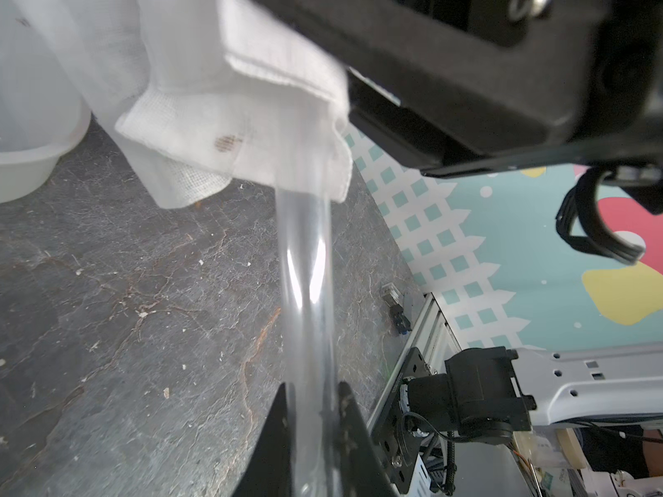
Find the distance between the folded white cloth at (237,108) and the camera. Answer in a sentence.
I'd say 2.8 inches.
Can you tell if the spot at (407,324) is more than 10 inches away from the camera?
Yes.
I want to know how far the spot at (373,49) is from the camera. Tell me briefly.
Somewhere near 2.4 inches.
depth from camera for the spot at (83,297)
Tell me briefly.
Estimated at 6.7 inches.
